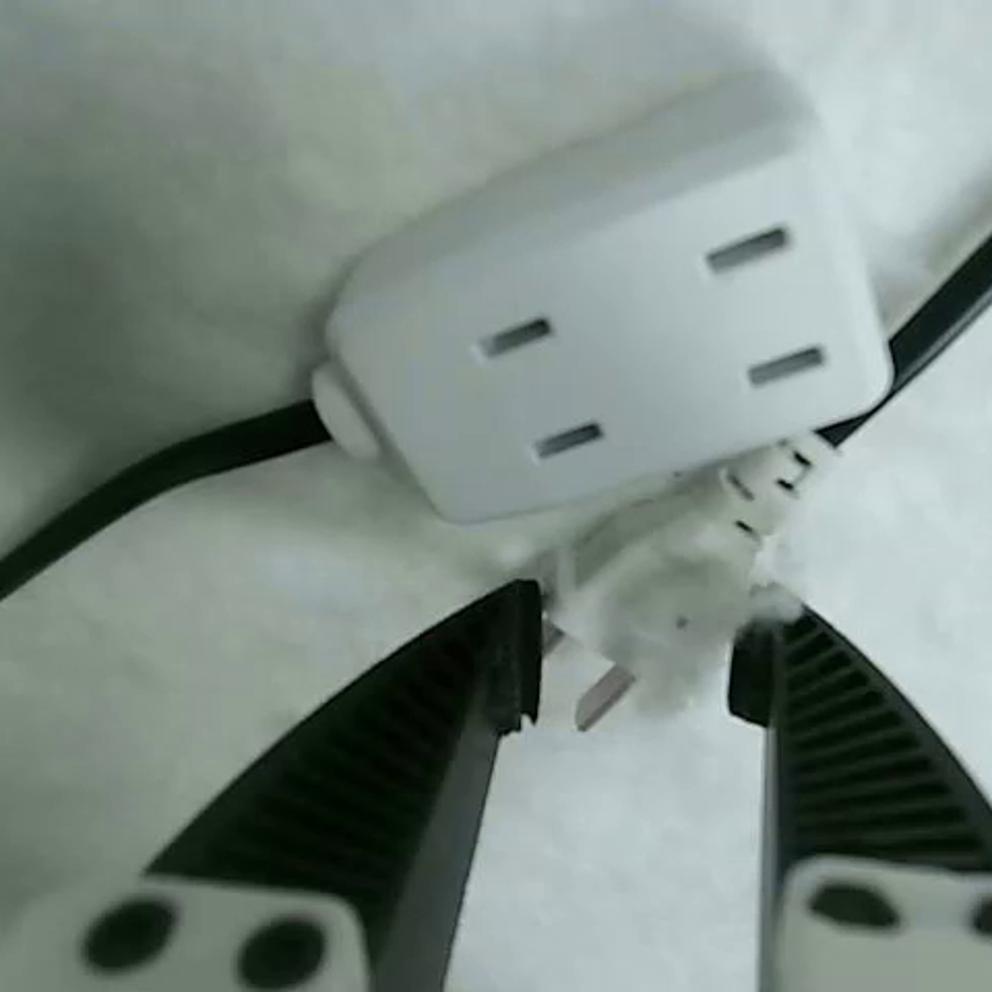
**If you covered the half of the photo that doesn't show the white plug, which half would stay visible, left or right? Answer in JSON.**
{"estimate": "right"}

**In a y-up frame laid over the photo, is the y component of the offset vector from the outlet block seen at (606,311) toward the white plug positive or negative? Answer in JSON.**
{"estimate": "negative"}

